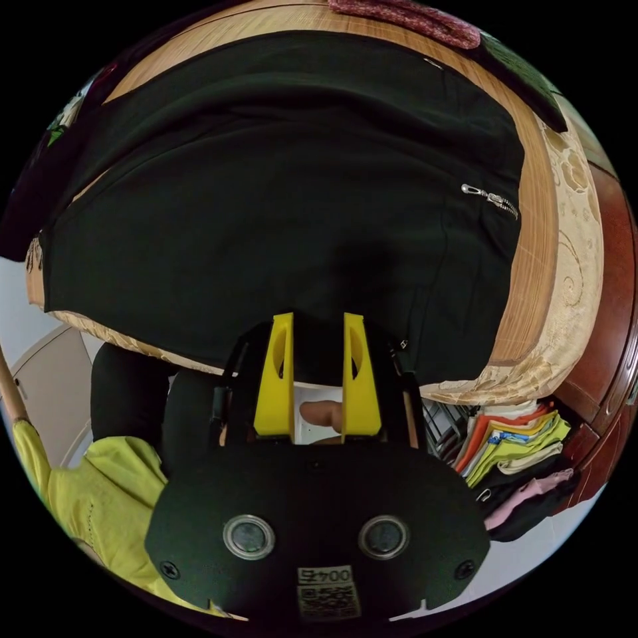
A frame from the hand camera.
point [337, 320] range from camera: 22.5 centimetres
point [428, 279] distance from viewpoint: 20.5 centimetres
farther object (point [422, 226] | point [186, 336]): point [186, 336]
